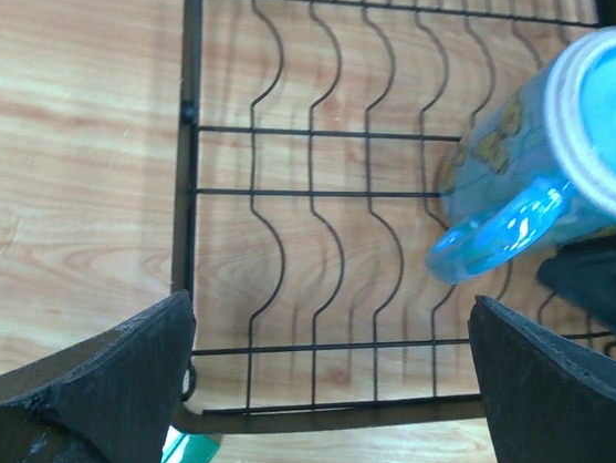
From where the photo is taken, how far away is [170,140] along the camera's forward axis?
304 millimetres

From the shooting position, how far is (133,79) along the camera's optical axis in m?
0.308

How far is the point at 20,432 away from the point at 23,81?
0.956 feet

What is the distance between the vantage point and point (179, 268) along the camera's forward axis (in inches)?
11.36

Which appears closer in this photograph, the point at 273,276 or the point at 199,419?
the point at 199,419

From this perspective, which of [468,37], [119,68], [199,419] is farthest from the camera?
[468,37]

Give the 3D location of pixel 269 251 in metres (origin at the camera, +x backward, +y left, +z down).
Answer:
(-0.298, 0.024, 0.013)

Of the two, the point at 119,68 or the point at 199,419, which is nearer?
the point at 199,419

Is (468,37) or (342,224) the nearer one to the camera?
(342,224)

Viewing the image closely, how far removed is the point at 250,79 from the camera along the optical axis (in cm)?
31.7

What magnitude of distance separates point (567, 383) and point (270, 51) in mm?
289

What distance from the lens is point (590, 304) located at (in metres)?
0.216

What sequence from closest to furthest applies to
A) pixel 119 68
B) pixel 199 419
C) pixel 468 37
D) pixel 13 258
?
pixel 199 419 < pixel 13 258 < pixel 119 68 < pixel 468 37

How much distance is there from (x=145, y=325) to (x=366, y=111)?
245mm

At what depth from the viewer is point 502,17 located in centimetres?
34.8

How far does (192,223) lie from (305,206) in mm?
70

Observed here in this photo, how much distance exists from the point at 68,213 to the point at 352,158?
17.6cm

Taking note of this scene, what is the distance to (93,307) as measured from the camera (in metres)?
0.280

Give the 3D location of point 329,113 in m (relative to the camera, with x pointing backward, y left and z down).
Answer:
(-0.320, -0.014, -0.078)

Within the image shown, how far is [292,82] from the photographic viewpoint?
1.051 feet

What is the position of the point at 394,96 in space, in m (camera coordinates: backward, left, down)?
(-0.328, -0.059, -0.092)

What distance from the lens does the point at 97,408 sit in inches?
3.50

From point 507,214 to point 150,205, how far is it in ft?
0.669
